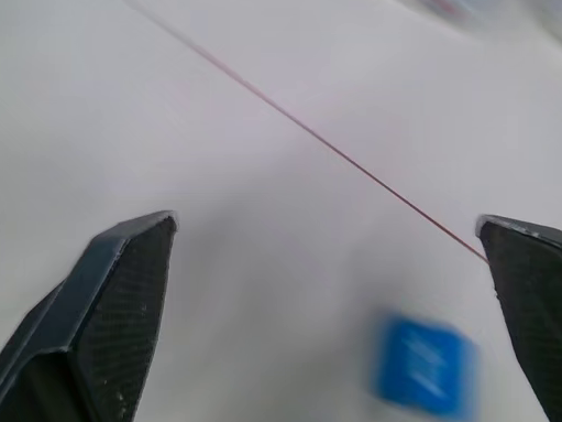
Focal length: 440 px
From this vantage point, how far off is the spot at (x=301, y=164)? Maybe 7.6 in.
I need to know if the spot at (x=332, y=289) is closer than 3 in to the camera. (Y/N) N.
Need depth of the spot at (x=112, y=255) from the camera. 2.7 in from the camera.
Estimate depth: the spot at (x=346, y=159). Estimated at 7.7 in.
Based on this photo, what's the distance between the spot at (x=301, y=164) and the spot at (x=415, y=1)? The distance is about 6.7 in.
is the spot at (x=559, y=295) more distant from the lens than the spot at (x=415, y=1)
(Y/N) N.
